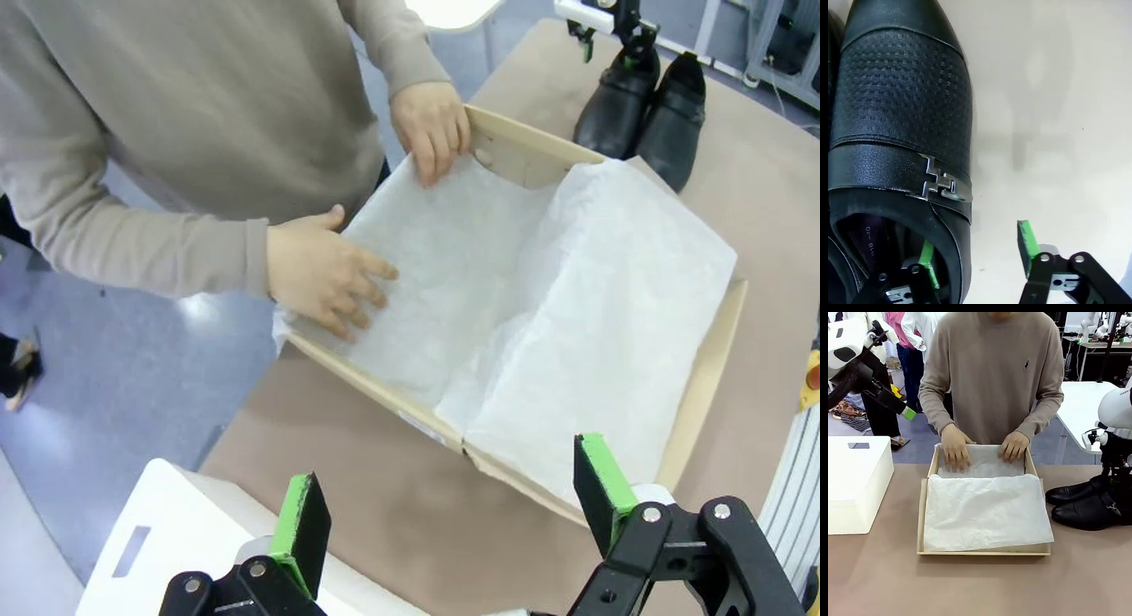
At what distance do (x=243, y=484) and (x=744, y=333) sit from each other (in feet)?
2.091

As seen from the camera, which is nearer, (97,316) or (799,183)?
(799,183)

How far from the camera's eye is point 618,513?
90mm

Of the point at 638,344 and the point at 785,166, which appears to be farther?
the point at 785,166

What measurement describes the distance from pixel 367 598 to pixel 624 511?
36.9 cm

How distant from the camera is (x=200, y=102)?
0.423 m

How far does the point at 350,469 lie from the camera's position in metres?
0.494

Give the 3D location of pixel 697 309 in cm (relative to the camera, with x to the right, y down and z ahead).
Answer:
(31.3, -0.6, 44.0)

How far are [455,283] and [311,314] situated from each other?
185 millimetres

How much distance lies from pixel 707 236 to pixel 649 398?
19.2 cm

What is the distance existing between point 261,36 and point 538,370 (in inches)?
17.51

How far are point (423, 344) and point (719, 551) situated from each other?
464mm

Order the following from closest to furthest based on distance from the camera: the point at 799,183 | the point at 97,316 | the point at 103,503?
the point at 799,183 → the point at 103,503 → the point at 97,316

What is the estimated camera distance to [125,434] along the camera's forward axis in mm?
1657

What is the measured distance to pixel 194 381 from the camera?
1.681 meters

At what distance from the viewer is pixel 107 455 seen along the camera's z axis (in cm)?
163.9

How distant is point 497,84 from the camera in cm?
67.2

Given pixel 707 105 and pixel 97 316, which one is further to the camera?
pixel 97 316

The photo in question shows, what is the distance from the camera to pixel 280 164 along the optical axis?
1.793 ft

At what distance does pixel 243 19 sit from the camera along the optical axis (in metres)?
0.399

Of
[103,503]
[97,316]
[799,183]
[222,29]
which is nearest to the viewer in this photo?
[222,29]

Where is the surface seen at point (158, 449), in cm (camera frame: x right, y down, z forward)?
(-99.6, 53.2, 160.5)

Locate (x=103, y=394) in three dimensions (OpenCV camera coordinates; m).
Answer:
(-1.375, 0.356, 1.752)
